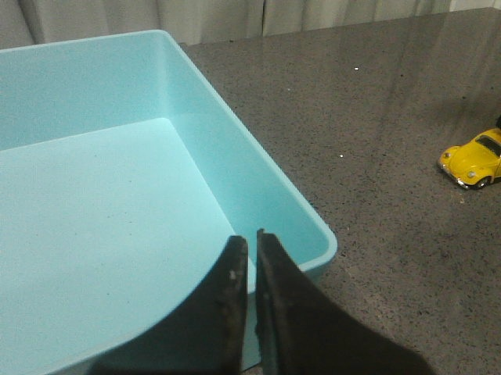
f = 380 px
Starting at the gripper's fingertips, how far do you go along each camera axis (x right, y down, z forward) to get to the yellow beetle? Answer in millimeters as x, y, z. (219, -41, 269)
